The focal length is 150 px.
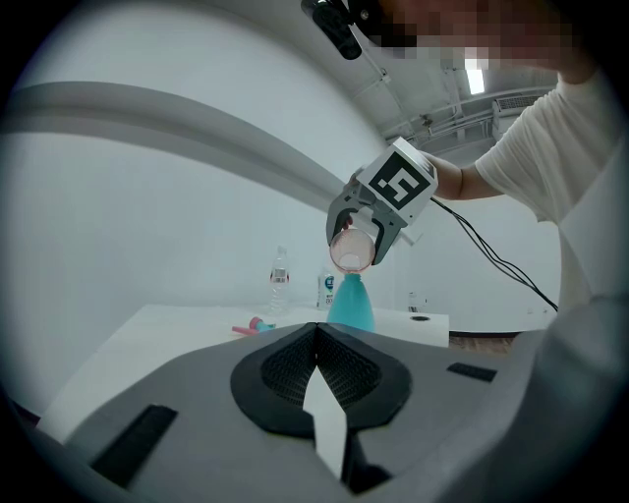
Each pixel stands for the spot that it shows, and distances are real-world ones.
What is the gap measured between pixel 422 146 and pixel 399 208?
10.307 ft

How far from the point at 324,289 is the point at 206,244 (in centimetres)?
49.3

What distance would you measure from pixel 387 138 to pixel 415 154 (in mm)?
2755

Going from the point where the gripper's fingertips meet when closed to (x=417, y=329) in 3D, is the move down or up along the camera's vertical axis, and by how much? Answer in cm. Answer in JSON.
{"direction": "down", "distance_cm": 15.0}

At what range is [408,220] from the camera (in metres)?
0.169

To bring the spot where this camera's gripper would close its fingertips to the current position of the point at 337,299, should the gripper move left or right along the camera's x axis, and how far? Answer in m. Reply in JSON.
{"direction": "right", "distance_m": 0.026}

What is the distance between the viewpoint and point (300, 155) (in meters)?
0.671

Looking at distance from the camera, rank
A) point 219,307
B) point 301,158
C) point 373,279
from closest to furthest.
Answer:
point 219,307, point 301,158, point 373,279

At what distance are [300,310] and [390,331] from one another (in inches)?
12.86

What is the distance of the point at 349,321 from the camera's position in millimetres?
184

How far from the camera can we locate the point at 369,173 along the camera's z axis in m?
0.158

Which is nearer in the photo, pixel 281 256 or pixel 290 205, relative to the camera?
pixel 281 256

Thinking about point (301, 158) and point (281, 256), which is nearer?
point (281, 256)

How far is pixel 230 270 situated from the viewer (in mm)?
548

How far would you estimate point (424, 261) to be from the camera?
2.063 metres

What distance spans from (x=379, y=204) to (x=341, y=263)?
0.367ft

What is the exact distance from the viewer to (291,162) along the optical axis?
2.372 ft

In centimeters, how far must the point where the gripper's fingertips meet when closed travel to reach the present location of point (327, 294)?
47.4

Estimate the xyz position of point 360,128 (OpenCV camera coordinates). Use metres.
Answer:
(0.500, -1.359, 1.306)

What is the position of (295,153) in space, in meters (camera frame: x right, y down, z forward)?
(-0.096, -0.494, 0.660)

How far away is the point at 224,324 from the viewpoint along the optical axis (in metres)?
0.310

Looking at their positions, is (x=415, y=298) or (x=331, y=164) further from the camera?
(x=415, y=298)

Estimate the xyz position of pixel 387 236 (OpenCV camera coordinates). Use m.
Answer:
(0.119, -0.025, 0.226)

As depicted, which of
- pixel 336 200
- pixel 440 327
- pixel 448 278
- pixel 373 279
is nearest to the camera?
pixel 336 200

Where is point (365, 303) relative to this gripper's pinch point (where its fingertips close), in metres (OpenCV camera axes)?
(0.065, 0.021, 0.092)

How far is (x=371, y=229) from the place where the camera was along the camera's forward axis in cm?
141.3

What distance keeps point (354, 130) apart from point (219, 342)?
5.755ft
